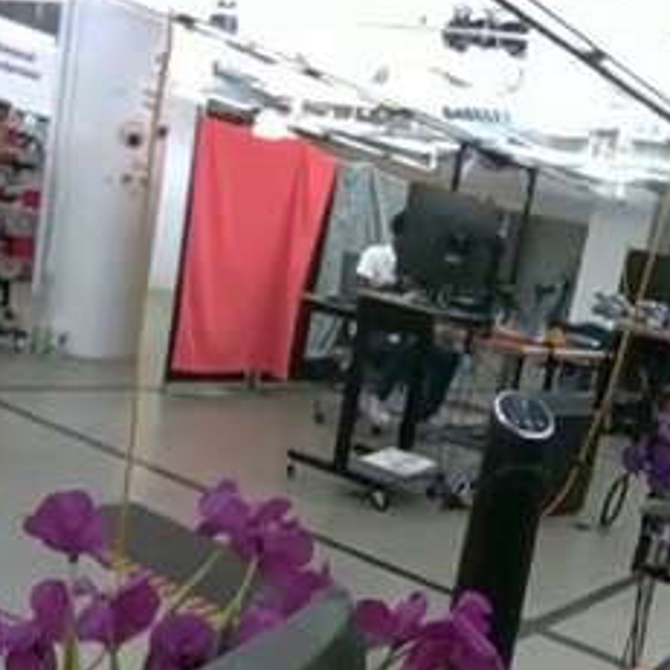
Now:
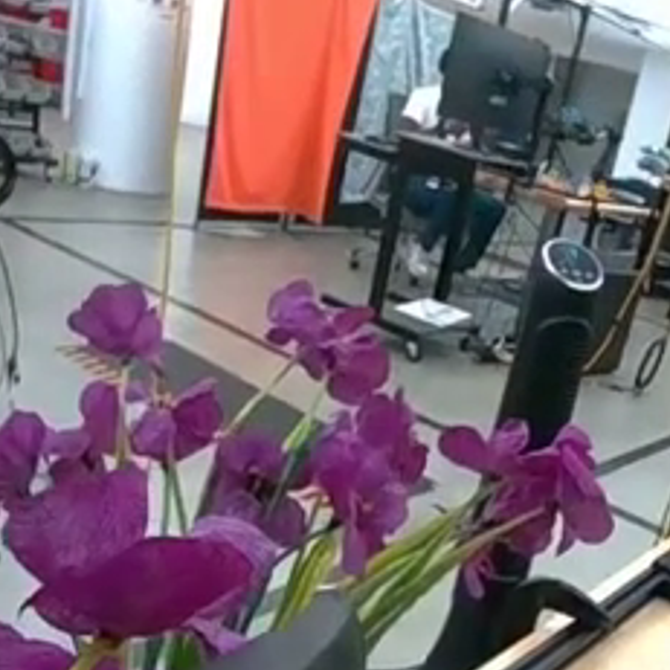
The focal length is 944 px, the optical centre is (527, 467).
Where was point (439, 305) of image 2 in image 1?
[403, 455]
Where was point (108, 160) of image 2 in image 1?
[77, 329]
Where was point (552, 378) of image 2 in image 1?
[510, 524]
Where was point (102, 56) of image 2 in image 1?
[72, 232]
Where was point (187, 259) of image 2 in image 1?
[154, 421]
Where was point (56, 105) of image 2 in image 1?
[26, 280]
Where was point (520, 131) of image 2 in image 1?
[476, 286]
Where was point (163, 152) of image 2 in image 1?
[131, 319]
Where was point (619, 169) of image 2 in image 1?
[574, 315]
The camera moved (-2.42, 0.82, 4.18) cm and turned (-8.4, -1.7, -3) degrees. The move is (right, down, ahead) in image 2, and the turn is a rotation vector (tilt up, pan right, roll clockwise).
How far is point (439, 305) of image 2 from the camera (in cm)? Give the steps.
Same point in image 1: (403, 455)
Lens distortion: small
Corrected for the turn = (403, 455) rotated by (8.4, 1.7, 3) degrees = (434, 310)
Shift in x = 434 - 439 = -5 px, too small to triangulate
Depth by eye ≈ 447.8 cm
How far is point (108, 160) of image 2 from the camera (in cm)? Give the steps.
Same point in image 1: (77, 329)
Lens distortion: small
Corrected for the turn = (77, 329) rotated by (8.4, 1.7, 3) degrees = (108, 163)
Shift in y = 163 - 160 = 3 px, too small to triangulate
Depth by eye ≈ 529.2 cm
